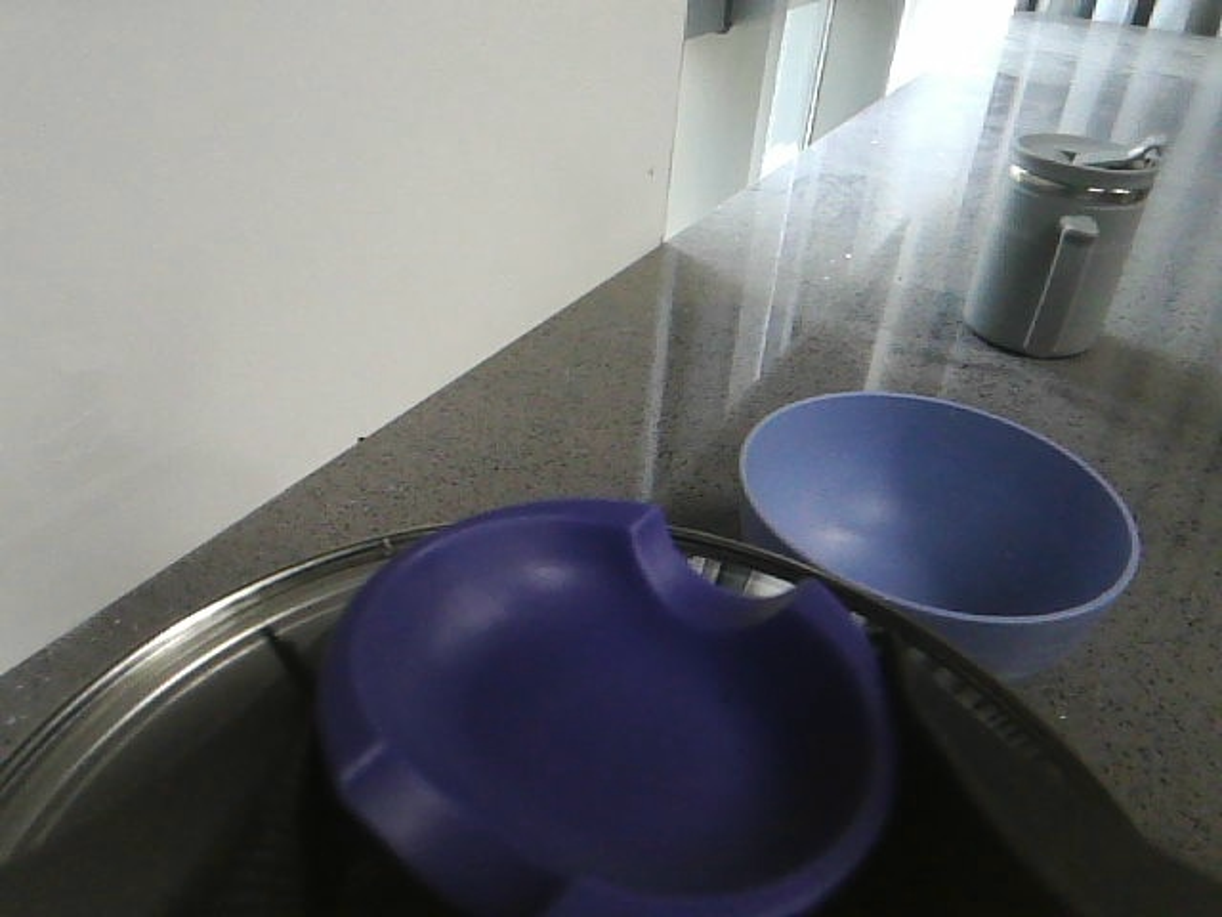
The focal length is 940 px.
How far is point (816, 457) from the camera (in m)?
0.42
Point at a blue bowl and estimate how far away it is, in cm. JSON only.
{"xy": [940, 507], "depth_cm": 43.2}
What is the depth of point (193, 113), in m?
0.33
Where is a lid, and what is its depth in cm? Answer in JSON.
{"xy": [1045, 153], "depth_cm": 58.8}
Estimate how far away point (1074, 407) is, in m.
0.56
